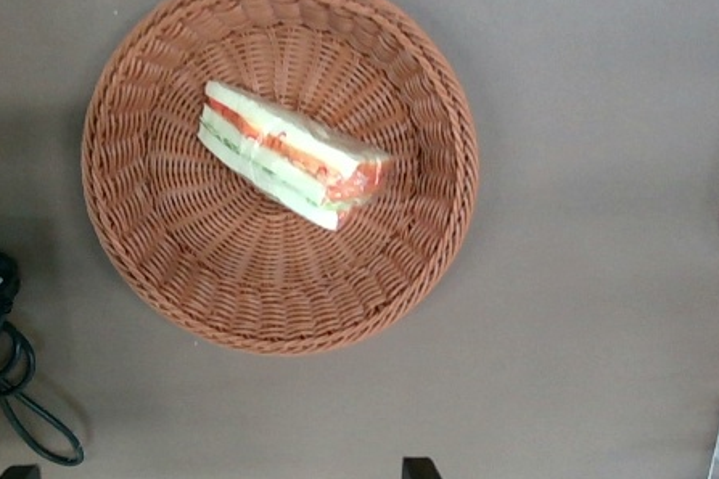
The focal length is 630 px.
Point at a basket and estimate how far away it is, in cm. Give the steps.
Pixel: (137, 219)
Endpoints: (82, 162), (476, 162)
Size in the image = 476 - 82 = 394 px
Real size: about 29.2 cm
Distance = focal length * real size / size in the image = 630 * 29.2 / 394 = 46.7 cm
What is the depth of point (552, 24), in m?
0.48
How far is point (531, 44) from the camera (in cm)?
48.2
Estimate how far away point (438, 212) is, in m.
0.49
